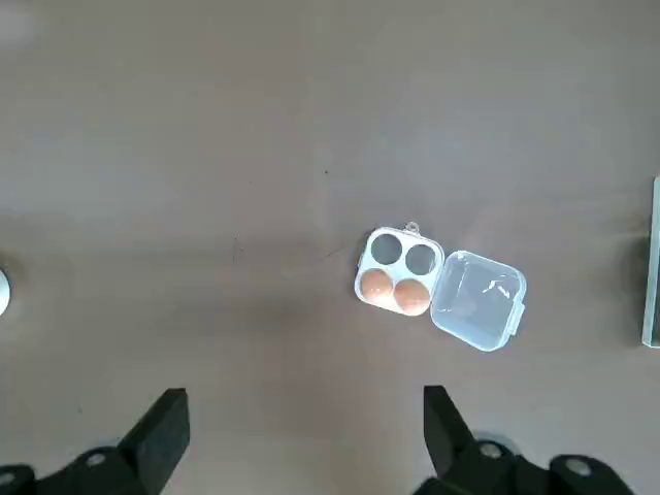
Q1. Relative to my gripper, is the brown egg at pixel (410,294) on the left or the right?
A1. right

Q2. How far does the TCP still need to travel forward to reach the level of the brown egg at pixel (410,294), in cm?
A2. around 33 centimetres

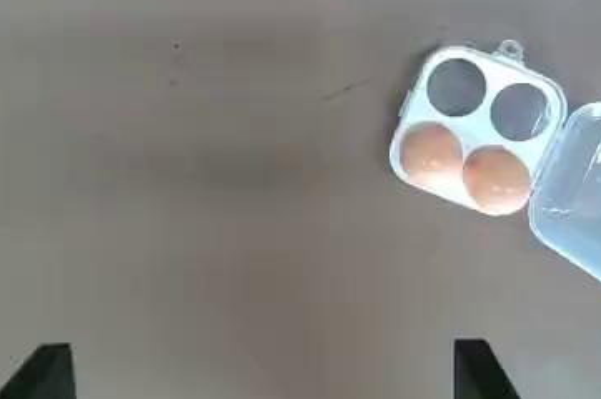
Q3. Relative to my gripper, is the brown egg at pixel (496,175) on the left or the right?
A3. right

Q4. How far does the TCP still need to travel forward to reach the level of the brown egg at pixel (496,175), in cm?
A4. around 26 centimetres

